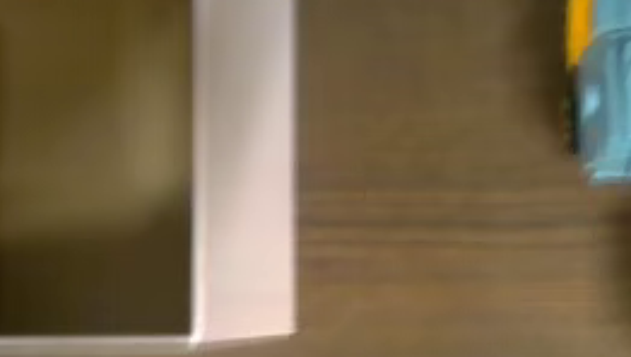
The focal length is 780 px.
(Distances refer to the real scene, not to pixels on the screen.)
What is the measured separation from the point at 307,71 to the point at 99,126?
4.91 inches

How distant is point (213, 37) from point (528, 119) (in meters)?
0.154

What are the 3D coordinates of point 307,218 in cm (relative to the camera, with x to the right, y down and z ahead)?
(-0.4, 2.1, 40.1)

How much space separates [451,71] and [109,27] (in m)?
0.199

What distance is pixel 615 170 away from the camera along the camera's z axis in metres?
0.315

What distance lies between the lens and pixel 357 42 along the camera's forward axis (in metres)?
0.408

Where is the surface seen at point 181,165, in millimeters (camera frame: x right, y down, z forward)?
(-71, -7, 428)

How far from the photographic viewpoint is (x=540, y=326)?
355 millimetres

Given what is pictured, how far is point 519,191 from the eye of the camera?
1.206 ft

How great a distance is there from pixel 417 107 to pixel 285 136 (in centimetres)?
6.8

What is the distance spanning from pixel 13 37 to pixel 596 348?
0.360 metres

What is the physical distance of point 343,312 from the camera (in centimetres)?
38.7

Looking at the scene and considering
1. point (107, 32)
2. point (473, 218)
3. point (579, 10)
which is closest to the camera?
point (579, 10)

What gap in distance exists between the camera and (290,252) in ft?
1.299

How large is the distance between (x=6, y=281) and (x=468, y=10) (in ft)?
0.960

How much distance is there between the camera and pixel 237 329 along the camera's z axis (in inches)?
13.09

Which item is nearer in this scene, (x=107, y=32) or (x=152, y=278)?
(x=152, y=278)

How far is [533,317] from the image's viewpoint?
1.169 ft

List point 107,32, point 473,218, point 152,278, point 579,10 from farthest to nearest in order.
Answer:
point 107,32 → point 152,278 → point 473,218 → point 579,10

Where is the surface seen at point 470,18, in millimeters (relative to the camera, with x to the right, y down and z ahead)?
(78, -80, 390)

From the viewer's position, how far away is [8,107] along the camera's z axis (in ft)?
1.525

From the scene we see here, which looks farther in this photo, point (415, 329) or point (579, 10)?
point (415, 329)

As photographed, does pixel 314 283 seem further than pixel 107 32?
No
